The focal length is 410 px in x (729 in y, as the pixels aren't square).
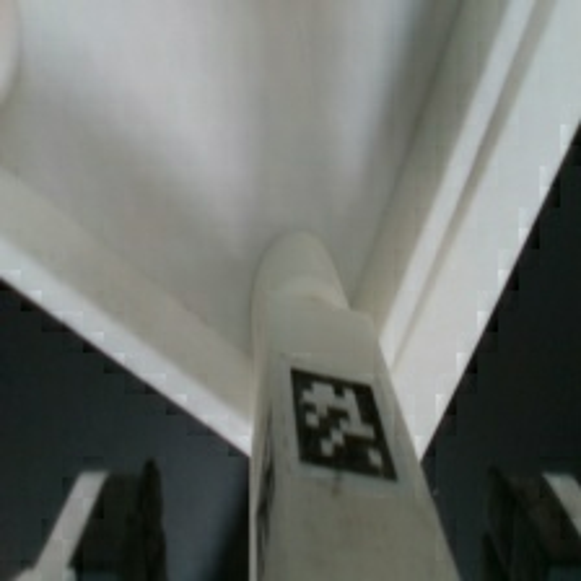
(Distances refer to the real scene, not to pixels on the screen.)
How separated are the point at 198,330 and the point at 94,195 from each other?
4.3cm

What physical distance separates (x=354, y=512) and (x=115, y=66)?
108mm

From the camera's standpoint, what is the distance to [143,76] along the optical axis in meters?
0.132

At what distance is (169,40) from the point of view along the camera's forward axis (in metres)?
0.131

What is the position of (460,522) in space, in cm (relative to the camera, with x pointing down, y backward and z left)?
(6.1, -18.9, -7.6)

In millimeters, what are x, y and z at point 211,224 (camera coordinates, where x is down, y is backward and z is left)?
(-12, -145, 29)

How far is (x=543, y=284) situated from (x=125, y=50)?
6.45 inches

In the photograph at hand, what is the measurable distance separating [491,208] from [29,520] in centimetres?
18.2

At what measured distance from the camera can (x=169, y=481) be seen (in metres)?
0.166

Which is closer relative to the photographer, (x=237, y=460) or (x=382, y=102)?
(x=382, y=102)

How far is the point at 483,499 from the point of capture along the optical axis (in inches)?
7.39

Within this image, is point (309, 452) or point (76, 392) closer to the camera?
point (309, 452)

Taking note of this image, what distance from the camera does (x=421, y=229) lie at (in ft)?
0.416

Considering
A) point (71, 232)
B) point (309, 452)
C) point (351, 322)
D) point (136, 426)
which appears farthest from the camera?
point (136, 426)

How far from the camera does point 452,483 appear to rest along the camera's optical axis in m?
0.183

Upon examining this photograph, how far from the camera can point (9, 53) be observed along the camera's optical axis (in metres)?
0.126

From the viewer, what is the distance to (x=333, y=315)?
113 mm

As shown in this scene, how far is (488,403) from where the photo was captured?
17.6cm

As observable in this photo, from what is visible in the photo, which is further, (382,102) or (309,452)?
(382,102)

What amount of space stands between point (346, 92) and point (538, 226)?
0.084m

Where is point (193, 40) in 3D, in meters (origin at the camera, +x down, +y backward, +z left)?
(-0.044, -0.132, 0.032)

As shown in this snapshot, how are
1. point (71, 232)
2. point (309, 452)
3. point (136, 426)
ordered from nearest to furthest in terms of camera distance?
point (309, 452) < point (71, 232) < point (136, 426)

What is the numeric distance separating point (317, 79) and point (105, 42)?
0.223 feet
